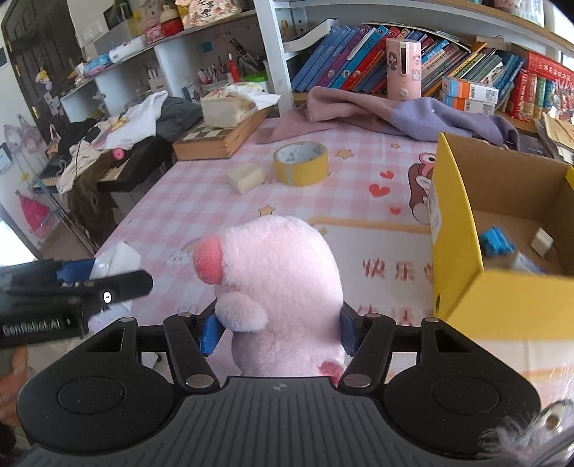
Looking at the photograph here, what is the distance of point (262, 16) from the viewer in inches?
18.11

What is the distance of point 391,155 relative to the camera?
45.9cm

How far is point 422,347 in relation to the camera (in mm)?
66

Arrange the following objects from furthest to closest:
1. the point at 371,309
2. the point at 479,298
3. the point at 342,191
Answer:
the point at 342,191 → the point at 371,309 → the point at 479,298

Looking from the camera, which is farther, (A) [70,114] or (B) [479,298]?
(A) [70,114]

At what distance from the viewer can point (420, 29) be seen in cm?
42.5

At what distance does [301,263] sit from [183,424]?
0.265ft

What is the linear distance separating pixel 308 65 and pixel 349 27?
15.9 centimetres

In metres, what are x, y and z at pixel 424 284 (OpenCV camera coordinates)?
(0.168, 0.051, 0.272)

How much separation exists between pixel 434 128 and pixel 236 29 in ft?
2.491

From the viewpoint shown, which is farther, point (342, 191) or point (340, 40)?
point (340, 40)

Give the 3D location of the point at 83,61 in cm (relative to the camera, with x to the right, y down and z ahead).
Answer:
(-111.2, -101.5, 95.5)

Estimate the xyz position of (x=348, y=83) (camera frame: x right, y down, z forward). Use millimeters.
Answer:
(185, -411, 602)

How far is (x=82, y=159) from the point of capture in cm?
66.9

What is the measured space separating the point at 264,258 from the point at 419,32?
69.3 cm

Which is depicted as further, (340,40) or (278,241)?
(340,40)

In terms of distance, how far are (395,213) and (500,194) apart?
17.6 cm

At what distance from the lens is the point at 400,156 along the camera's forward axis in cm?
45.3

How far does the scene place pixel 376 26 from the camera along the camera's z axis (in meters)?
0.474

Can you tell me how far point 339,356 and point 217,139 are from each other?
0.512 meters

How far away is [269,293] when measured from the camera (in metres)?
0.107

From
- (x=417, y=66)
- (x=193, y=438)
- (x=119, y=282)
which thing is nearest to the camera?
(x=193, y=438)

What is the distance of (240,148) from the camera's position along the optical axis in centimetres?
57.1
